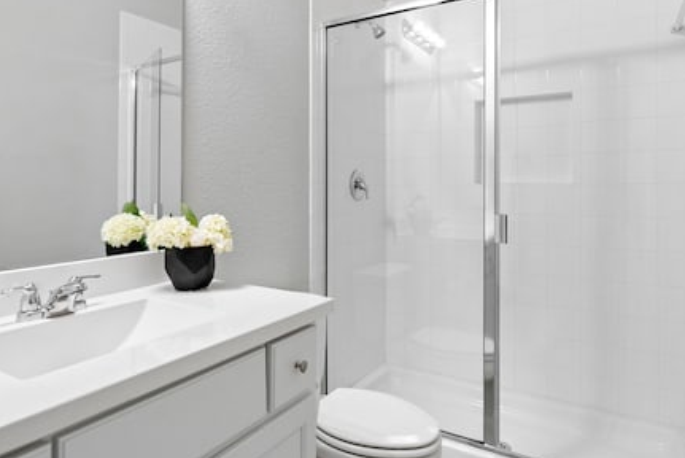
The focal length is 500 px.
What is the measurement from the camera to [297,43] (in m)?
1.93

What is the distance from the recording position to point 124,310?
118 cm

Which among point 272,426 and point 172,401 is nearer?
point 172,401

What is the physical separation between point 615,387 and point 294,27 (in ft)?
5.79

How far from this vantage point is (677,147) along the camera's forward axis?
1.59 metres

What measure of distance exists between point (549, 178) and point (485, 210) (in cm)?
24

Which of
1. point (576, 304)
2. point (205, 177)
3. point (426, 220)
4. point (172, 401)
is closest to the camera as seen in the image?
point (172, 401)

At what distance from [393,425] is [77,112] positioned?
4.08ft

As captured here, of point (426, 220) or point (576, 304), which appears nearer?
point (576, 304)

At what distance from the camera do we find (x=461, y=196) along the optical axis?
231 centimetres

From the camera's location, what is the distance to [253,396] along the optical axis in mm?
1037

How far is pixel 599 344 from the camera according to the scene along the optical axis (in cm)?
191

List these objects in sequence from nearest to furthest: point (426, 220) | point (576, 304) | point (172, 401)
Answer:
point (172, 401), point (576, 304), point (426, 220)

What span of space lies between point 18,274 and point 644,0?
1.94 meters

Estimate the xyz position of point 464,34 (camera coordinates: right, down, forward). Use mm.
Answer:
(505, -807, 2041)

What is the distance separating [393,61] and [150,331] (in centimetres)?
169

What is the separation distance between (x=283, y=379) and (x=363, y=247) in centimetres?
125

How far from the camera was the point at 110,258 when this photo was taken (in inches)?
50.6

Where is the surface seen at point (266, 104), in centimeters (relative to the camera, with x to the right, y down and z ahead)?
(-28, -45, 178)

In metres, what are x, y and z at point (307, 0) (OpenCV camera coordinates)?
(-0.14, -0.93, 1.97)

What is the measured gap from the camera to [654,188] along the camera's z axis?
1662 mm

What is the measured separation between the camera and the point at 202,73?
5.02ft

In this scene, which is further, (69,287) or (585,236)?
(585,236)
